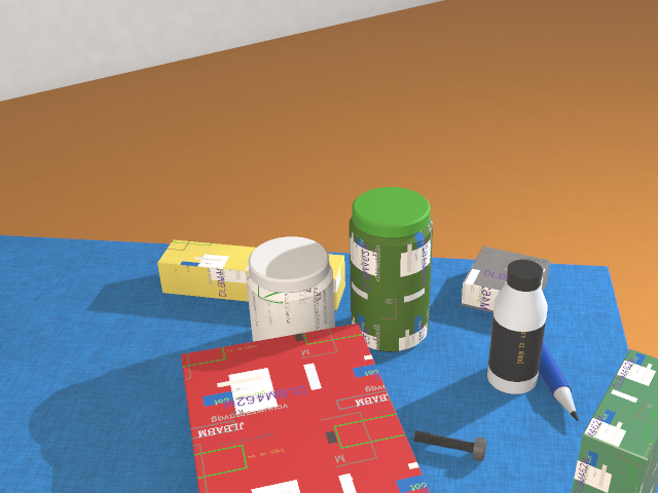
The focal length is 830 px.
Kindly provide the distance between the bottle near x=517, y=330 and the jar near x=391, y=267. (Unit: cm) 13cm
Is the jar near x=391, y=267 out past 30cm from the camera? Yes
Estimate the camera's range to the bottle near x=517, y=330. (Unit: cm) 71cm
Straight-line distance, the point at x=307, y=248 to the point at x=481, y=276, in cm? 20cm
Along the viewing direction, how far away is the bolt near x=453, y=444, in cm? 69cm
